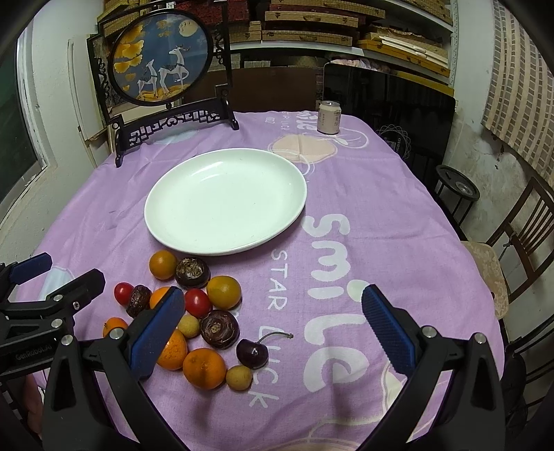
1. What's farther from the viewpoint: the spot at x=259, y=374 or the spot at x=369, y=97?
the spot at x=369, y=97
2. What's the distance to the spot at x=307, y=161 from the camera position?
42.9 cm
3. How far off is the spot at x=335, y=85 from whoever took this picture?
97.5 cm
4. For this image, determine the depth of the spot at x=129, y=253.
26.0 cm
